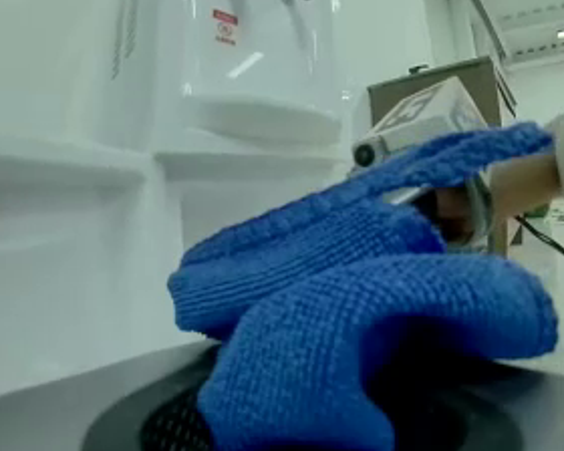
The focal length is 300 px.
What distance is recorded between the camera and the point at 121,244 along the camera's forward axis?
25.0 cm

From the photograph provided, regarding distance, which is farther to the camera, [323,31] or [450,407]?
[323,31]

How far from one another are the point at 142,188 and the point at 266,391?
0.23 metres

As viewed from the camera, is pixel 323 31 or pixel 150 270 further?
pixel 323 31

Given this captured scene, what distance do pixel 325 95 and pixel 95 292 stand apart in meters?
0.39

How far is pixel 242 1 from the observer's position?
32.7cm

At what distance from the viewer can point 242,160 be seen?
331 mm

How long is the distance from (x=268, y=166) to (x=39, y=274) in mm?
271

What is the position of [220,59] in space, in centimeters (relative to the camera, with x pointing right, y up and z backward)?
(-7.2, 19.0, -31.5)

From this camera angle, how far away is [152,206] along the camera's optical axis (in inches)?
10.40

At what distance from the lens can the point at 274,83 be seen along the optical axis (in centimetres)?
37.0

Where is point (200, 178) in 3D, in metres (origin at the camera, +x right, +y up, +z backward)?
(-0.092, 0.052, -0.333)

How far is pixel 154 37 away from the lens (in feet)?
0.79

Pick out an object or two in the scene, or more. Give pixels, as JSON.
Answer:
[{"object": "fluffy blue cloth", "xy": [349, 317]}]

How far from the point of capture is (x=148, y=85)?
253mm

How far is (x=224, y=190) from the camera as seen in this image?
365 millimetres

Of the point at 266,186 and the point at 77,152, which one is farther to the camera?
the point at 266,186

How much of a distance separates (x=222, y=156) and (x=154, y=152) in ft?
0.24
